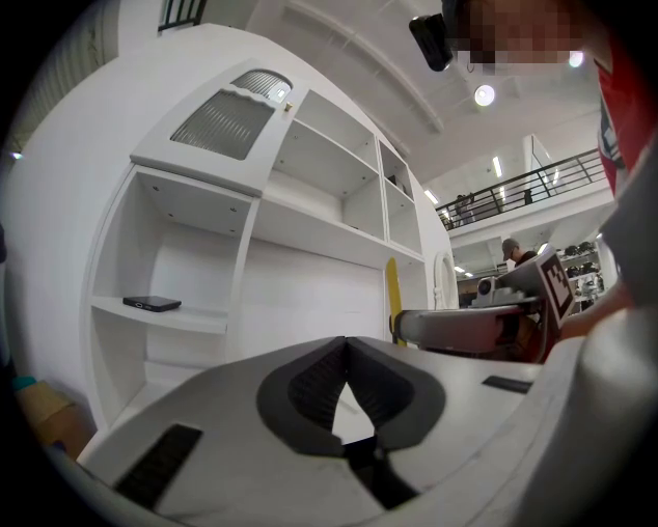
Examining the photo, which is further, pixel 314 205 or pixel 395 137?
pixel 395 137

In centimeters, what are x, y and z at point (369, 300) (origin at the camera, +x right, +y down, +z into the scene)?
(19.4, 17.6, 71.8)

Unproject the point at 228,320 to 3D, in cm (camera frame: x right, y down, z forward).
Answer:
(-16.1, 9.1, 21.9)

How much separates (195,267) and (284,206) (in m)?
0.315

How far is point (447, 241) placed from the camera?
71.09 inches

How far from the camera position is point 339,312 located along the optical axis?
610mm

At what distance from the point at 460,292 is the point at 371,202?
7935mm

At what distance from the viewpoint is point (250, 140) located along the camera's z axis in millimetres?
270

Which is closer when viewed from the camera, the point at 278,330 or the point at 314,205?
the point at 278,330

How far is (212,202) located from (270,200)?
123mm

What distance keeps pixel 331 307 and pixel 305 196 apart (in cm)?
46.6

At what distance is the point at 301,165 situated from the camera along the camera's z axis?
0.536m

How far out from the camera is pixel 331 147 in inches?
18.03

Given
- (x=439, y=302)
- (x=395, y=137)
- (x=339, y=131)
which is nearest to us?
(x=339, y=131)

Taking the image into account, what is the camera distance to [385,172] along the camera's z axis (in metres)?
0.835

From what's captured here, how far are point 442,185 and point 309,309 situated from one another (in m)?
6.675

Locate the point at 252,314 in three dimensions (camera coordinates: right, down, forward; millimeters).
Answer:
(-230, 155, 435)

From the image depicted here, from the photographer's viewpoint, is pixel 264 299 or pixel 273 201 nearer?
pixel 273 201

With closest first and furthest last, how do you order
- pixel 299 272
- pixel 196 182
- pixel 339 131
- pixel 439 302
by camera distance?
pixel 196 182
pixel 299 272
pixel 339 131
pixel 439 302

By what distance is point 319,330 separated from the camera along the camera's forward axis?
1.791 ft

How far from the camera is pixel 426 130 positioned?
3432 mm

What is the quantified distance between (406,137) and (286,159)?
219.07 inches

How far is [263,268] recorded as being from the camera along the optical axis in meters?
0.480
